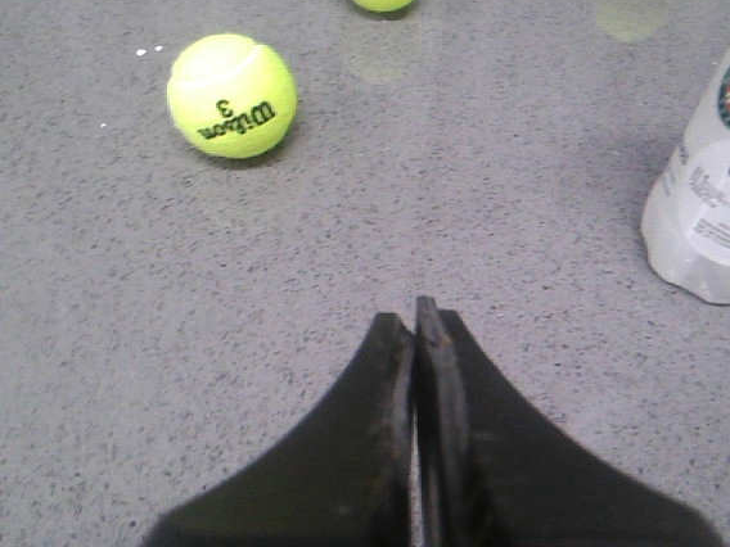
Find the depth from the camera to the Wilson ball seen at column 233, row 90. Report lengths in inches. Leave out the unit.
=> 13.1
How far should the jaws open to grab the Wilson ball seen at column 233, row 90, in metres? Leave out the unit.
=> 0.068
